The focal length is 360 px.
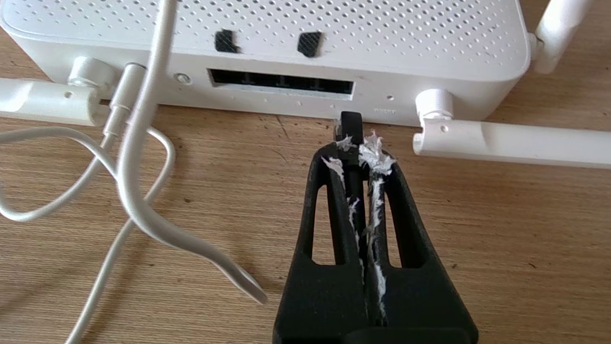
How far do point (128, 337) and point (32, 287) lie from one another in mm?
39

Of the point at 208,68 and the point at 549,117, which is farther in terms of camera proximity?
the point at 549,117

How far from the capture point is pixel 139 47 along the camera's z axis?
5.14 inches

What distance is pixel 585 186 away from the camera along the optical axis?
143 mm

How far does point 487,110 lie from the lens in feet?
0.467

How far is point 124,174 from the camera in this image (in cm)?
6.1

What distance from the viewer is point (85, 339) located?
0.120 meters

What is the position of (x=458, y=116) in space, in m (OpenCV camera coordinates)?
(0.062, -0.023, 0.143)

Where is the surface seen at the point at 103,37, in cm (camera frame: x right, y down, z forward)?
(-7.2, -4.8, 13.2)

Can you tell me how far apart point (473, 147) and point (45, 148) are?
6.56 inches

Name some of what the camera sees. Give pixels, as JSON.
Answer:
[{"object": "ethernet cable", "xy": [349, 124]}]

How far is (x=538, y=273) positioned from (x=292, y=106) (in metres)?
0.114

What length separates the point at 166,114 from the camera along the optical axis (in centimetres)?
15.8

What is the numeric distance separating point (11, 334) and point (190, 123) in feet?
0.309

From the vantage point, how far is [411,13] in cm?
13.4

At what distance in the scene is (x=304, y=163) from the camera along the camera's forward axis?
0.148 meters

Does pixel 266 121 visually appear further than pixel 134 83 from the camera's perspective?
Yes
